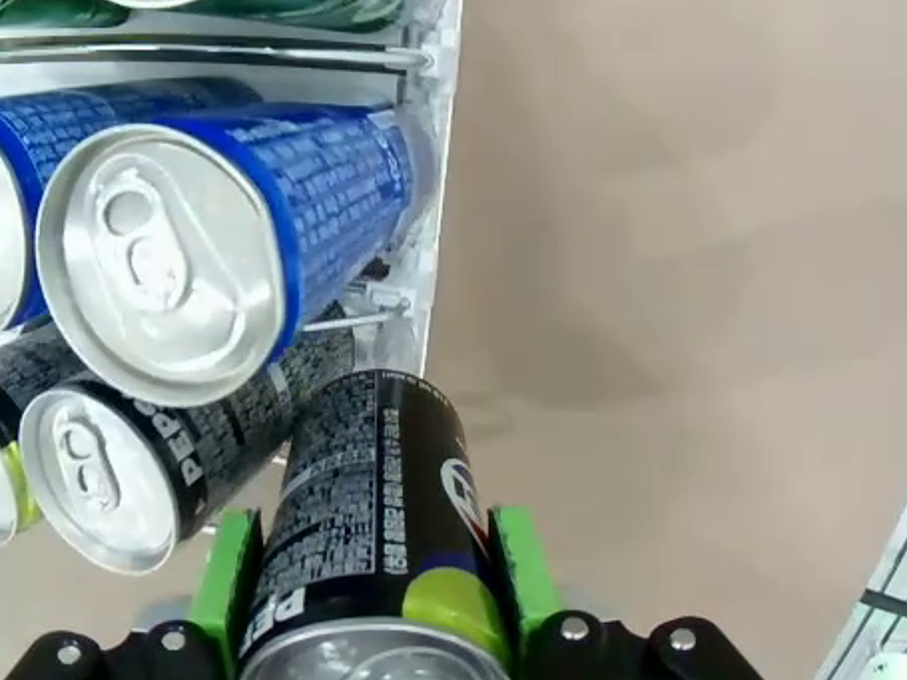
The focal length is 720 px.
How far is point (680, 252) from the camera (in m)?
0.236
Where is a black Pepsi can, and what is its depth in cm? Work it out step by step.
Pixel: (357, 497)
Opposite edges: (256, 579), (495, 579)
Span in the image = 495 − 256 = 239 px
Actual span ≈ 4.4 cm
Distance from the camera = focal length × actual span ÷ span in the image = 720 × 4.4 ÷ 239 = 13.3 cm
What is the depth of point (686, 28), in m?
0.210
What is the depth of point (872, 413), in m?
0.234
